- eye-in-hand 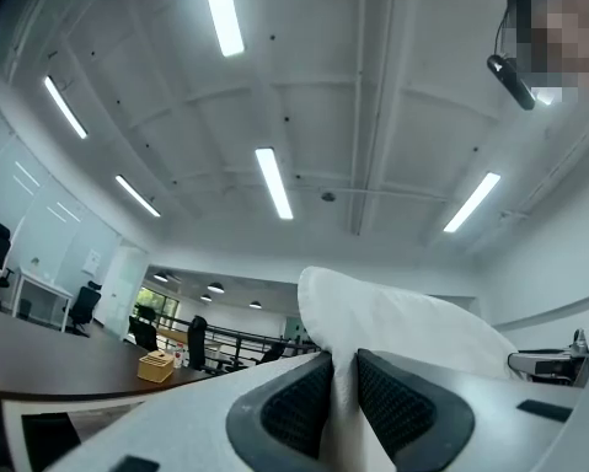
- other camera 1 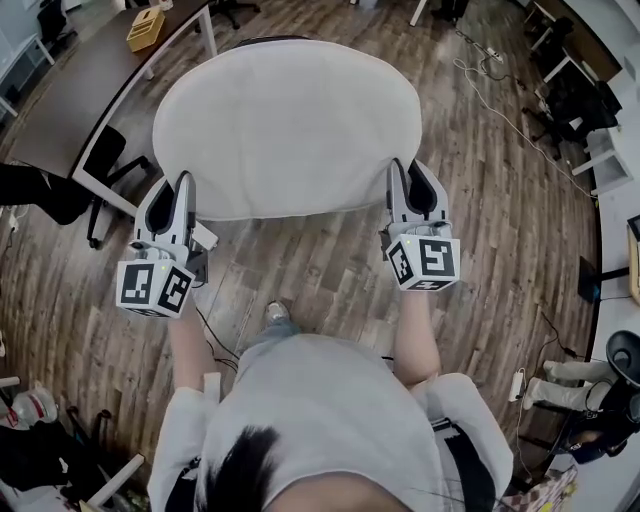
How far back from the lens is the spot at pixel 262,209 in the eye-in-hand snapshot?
approximately 4.33 m
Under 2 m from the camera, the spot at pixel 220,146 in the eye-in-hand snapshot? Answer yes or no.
no
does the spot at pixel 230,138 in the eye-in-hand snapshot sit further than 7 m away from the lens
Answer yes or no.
no
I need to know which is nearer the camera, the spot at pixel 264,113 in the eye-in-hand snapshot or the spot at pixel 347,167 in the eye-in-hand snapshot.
the spot at pixel 264,113 in the eye-in-hand snapshot
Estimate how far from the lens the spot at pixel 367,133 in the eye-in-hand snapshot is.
approximately 2.15 m
